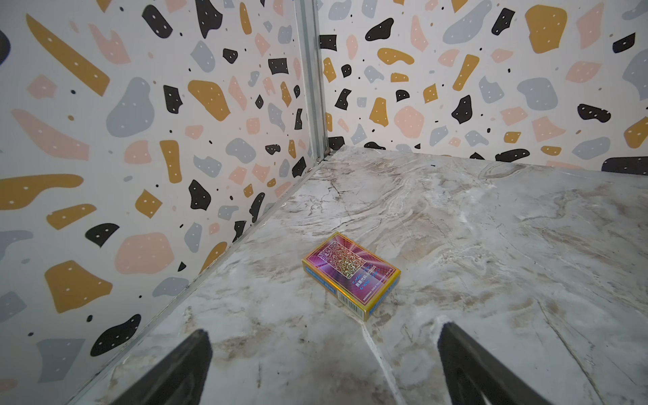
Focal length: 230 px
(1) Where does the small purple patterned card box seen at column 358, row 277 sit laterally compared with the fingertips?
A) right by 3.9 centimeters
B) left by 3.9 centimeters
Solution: A
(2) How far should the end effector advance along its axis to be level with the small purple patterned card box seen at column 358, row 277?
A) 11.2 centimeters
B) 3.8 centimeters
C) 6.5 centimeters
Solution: A
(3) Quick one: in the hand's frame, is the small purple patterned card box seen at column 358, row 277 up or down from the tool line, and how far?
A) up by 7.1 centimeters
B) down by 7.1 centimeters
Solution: B
